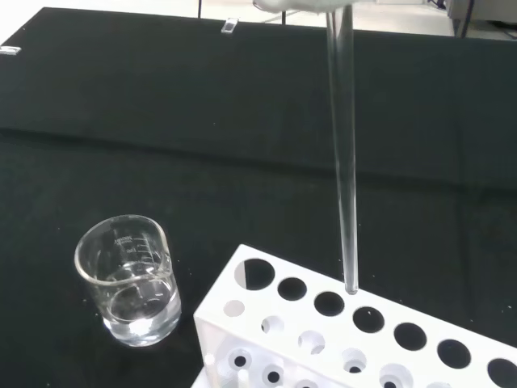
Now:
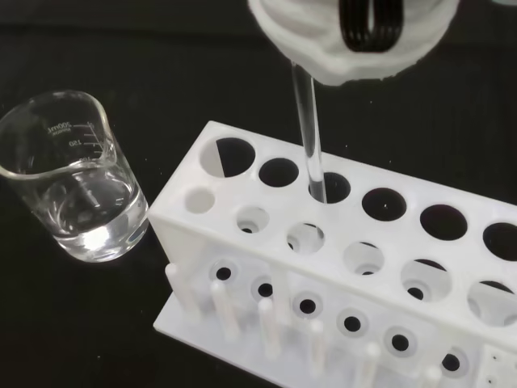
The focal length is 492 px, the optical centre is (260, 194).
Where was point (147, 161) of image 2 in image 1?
[180, 261]
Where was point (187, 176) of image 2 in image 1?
[224, 287]
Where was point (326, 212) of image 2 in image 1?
[327, 322]
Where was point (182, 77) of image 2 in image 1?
[209, 191]
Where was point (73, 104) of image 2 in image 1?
[138, 224]
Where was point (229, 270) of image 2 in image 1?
[244, 358]
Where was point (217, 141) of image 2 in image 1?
[245, 261]
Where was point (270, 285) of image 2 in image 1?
[277, 373]
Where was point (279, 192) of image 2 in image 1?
[292, 305]
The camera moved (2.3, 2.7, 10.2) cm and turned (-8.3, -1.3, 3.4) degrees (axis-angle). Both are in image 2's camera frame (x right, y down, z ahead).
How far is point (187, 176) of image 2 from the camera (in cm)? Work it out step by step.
Match in image 1: (224, 287)
Lens distortion: small
With the camera's turn undone = (224, 287) rotated by (8.3, 1.3, -3.4) degrees = (239, 216)
Parallax in x = 239 - 187 = 52 px
Pixels from centre = 239 - 260 = -21 px
Depth = (focal length * move right - pixels from centre * move ahead) / parallax = (492 * 2.3 - (-21) * 10.2) / 52 = (1131.6 - (-214.2)) / 52 = 1345.8 / 52 = 25.9 cm
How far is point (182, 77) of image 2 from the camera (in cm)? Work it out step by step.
Match in image 1: (209, 191)
Lens distortion: small
With the camera's turn undone = (209, 191) rotated by (8.3, 1.3, -3.4) degrees = (218, 122)
Parallax in y = 122 - 77 = 45 px
Pixels from centre = 122 - 194 = -72 px
Depth = (focal length * move down - pixels from centre * move ahead) / parallax = (492 * 2.7 - (-72) * 10.2) / 45 = (1328.4 - (-734.4)) / 45 = 2062.8 / 45 = 45.8 cm
